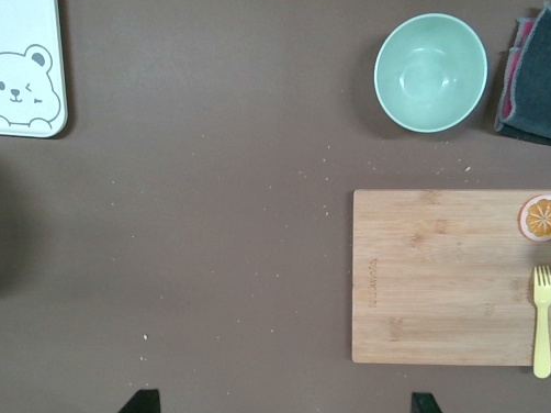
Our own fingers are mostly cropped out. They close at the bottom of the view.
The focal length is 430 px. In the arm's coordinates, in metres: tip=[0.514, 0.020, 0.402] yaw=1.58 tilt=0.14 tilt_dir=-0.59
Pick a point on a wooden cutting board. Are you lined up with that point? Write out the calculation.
Wooden cutting board: at (445, 259)
Going straight down, the gripper lands at: (330, 222)
Offset right in the picture ~ 0.147 m
Offset up in the picture ~ -0.043 m
Picture right, in the arm's axes = (cos(yaw), sin(yaw)) = (cos(1.58), sin(1.58)) = (-0.009, 1.000)
Picture up, in the arm's axes = (-sin(yaw), cos(yaw)) = (-1.000, -0.009)
Move = offset right * picture right + offset up * picture up = 0.147 * (-0.009, 1.000) + (-0.043) * (-1.000, -0.009) = (0.042, 0.147) m
New position = tip + move = (0.514, 0.020) + (0.042, 0.147) = (0.556, 0.167) m
Length of the move = sqrt(0.042**2 + 0.147**2) = 0.153 m
Lined up (within 0.02 m)? 0.153 >= 0.02, so no
